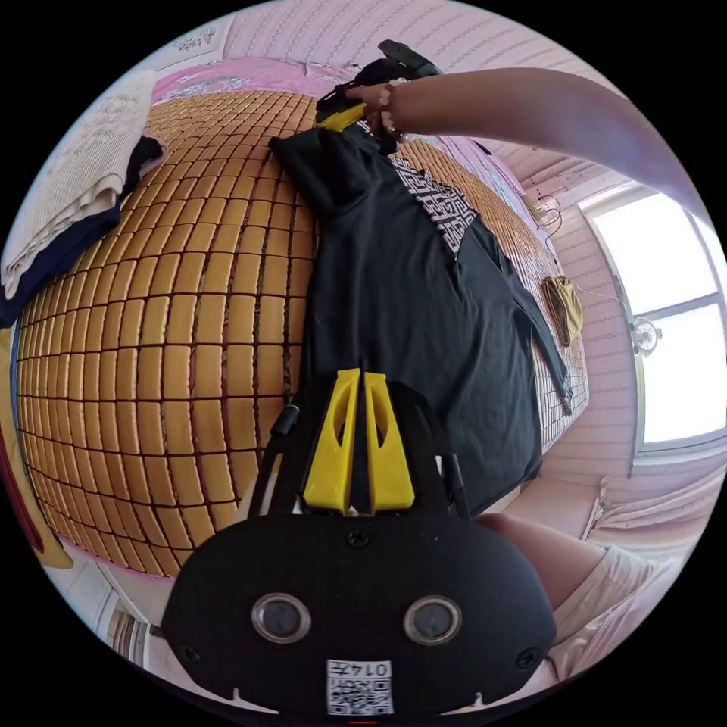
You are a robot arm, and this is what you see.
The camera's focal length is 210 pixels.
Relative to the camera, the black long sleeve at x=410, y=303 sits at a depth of 26 cm.
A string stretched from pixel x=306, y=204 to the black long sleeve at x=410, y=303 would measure 19 cm.
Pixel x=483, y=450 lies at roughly 30 cm from the camera.
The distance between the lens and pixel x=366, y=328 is 22 cm.
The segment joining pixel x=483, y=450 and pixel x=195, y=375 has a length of 39 cm.
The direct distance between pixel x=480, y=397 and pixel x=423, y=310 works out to 16 cm.
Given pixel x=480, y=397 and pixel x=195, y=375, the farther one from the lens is pixel x=480, y=397.
